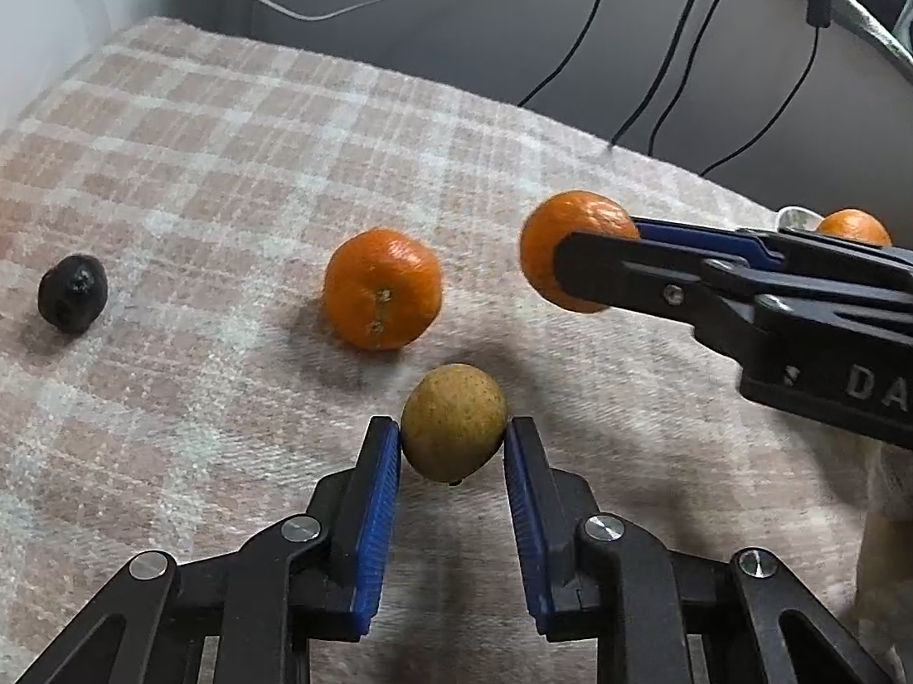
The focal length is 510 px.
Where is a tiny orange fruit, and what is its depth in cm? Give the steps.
Location: (381, 298)
Opposite edges: (381, 227), (381, 349)
Size in the image = 349 - 227 = 122 px
Actual size ≈ 3.6 cm
Distance from the camera = focal length * actual size / size in the image = 510 * 3.6 / 122 = 15.0 cm
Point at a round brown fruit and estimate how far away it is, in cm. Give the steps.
Location: (455, 414)
Opposite edges: (416, 469), (490, 376)
Size in the image = sqrt((490 - 416)^2 + (469 - 376)^2) = 119 px
Actual size ≈ 2.9 cm
Distance from the camera = focal length * actual size / size in the image = 510 * 2.9 / 119 = 12.4 cm
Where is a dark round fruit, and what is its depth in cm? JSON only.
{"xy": [73, 291], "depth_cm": 12.1}
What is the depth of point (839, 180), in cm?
44.6
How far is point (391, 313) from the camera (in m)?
0.143
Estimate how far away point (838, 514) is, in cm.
17.2
